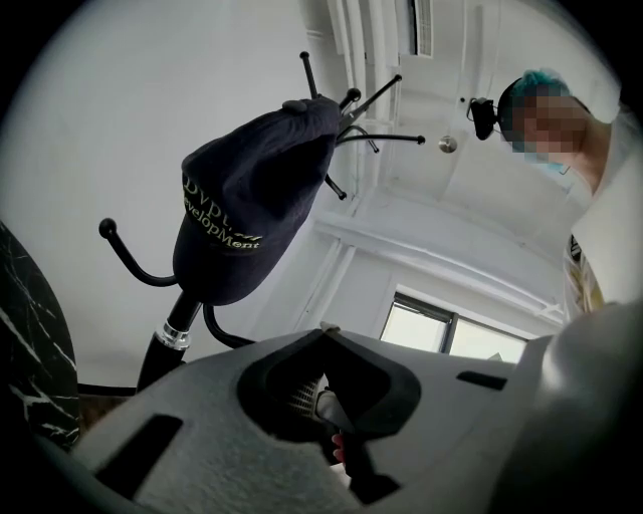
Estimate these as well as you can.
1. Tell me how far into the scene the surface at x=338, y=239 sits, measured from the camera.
5.8 ft
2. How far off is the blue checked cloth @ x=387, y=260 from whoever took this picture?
Blue checked cloth not found
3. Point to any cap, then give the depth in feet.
x=252, y=212, 0.3 ft
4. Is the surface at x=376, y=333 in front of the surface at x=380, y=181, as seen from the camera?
Yes
